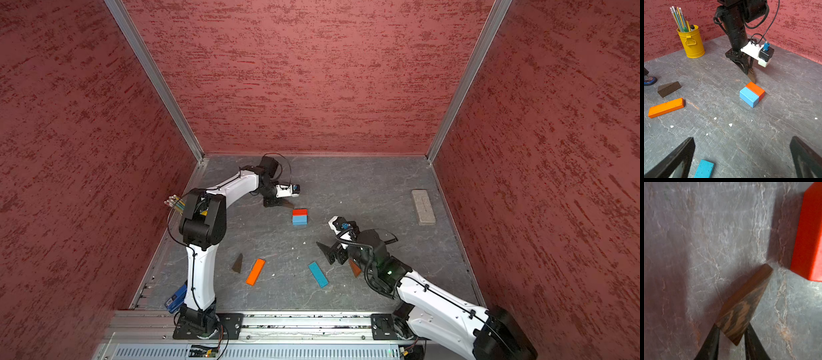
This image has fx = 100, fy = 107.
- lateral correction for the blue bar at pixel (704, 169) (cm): 7.2 left
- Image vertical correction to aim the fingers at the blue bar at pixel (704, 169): down
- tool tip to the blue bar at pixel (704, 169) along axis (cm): 4.6
